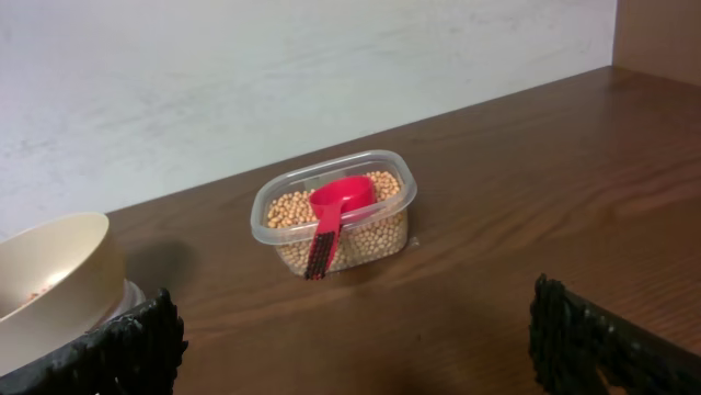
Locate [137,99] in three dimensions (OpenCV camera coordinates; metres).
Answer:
(-0.316, -0.145, 0.531)

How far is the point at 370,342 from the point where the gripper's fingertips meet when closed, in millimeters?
201

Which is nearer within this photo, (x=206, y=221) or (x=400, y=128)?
(x=206, y=221)

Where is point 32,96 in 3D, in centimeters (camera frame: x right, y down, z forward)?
(-45.4, -14.4, 50.8)

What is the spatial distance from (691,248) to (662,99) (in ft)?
1.006

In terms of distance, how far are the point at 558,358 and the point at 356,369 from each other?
0.213 meters

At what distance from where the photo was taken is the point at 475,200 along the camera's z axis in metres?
0.393

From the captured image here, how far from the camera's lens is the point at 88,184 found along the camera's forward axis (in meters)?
0.585

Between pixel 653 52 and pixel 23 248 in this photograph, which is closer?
pixel 23 248

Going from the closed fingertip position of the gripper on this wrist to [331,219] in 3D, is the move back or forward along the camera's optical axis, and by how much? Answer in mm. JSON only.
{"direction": "forward", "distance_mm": 196}

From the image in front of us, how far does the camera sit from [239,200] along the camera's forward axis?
536mm

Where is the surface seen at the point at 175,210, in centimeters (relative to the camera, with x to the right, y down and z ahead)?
(-27.2, 2.2, 56.2)

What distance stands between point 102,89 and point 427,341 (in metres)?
0.557

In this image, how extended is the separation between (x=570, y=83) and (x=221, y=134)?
0.583m

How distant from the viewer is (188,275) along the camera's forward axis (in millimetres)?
410

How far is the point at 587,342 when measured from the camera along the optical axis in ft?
0.227

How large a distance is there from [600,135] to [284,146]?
45.3 centimetres

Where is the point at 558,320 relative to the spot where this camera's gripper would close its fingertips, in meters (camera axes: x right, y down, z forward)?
(0.047, -0.007, -0.017)

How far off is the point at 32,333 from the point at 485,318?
0.340 metres

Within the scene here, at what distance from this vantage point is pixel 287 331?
0.308 m

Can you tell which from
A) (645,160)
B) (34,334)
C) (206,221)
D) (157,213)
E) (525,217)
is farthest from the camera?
(157,213)

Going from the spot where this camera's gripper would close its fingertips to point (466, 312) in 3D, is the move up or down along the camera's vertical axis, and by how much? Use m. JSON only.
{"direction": "down", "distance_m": 0.057}

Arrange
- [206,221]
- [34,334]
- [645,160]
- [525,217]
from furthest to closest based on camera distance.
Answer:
[206,221]
[645,160]
[525,217]
[34,334]

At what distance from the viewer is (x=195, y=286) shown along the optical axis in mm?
391

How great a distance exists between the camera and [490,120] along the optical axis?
54.9 cm

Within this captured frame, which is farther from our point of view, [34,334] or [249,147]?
[249,147]

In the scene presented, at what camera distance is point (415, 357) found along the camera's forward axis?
0.258 m
